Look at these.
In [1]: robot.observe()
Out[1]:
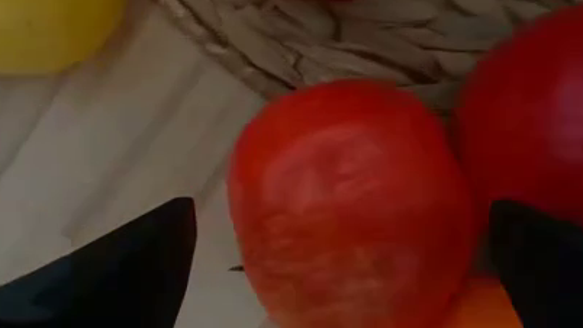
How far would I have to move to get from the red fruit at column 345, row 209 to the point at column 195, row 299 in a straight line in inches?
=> ~3.6 inches
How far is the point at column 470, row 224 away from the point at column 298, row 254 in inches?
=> ~1.8 inches
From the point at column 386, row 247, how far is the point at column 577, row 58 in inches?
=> ~2.4 inches
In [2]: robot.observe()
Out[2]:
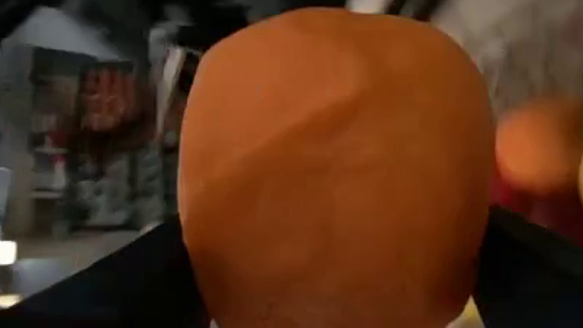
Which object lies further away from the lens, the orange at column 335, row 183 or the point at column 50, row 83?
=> the point at column 50, row 83
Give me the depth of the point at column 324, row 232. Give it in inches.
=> ~3.2 inches
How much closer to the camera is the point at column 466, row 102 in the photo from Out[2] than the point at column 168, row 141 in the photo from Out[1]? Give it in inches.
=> 3.9 inches
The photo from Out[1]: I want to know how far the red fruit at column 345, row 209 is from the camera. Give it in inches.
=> ~4.3 inches
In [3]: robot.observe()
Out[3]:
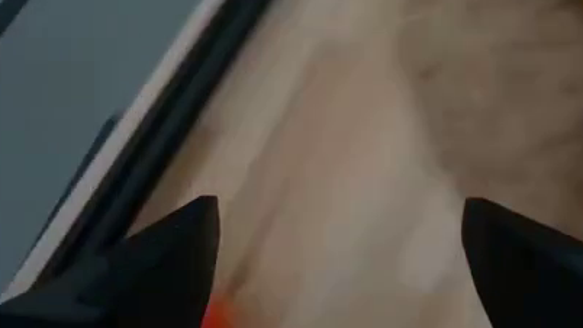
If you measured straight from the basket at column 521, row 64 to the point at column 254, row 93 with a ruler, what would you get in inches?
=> ~5.8 inches
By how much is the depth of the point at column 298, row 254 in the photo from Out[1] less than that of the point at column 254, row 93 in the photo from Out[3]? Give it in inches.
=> 6.1 inches
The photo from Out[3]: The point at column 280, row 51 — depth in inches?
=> ~10.7 inches
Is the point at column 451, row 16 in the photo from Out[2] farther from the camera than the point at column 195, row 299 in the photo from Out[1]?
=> yes
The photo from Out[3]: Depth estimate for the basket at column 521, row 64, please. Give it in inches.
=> ~9.6 inches
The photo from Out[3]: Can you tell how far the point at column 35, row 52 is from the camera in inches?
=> ~51.7 inches
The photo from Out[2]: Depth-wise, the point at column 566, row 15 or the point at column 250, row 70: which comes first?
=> the point at column 250, row 70
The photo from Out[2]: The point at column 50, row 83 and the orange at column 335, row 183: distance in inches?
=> ~195.6 inches
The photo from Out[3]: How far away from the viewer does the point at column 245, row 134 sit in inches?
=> ~10.3 inches
